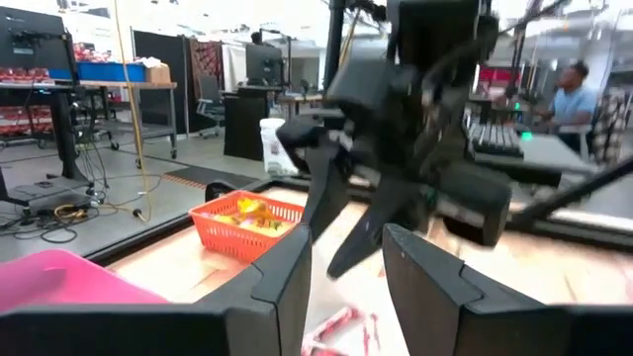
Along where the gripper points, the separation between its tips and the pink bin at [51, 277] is 168 mm.
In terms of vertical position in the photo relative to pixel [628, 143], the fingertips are further down.
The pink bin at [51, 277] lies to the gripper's left.
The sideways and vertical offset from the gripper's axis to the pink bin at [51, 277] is 279 mm left and 144 mm down.
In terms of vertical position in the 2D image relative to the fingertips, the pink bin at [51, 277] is further down.
